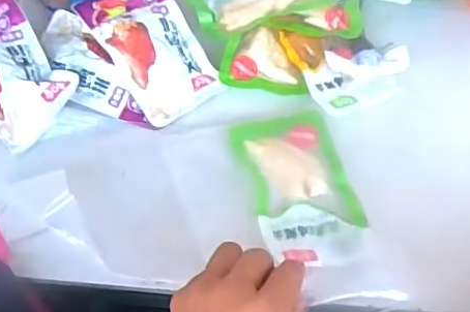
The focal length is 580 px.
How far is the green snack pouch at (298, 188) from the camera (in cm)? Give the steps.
Opposite edges: (276, 117), (327, 266)
Actual size ≈ 12.2 cm
Size in pixels = √((327 − 276)² + (266 − 117)²) = 157 px
Distance = focal length × actual size / size in pixels = 580 × 12.2 / 157 = 45.1 cm
